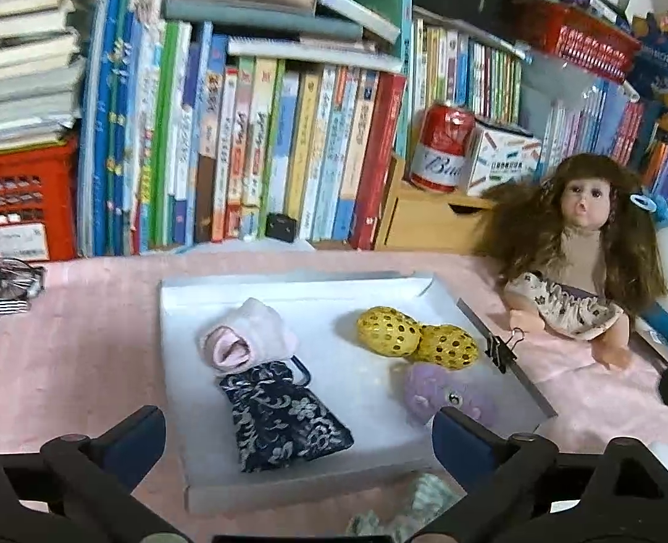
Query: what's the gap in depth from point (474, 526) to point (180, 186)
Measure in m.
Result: Roughly 0.441 m.
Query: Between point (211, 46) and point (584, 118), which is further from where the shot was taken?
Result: Point (584, 118) is the more distant one.
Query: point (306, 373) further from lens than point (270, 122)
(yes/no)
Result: no
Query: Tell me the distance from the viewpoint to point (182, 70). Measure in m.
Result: 0.430 m.
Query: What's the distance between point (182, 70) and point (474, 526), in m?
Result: approx 0.480 m
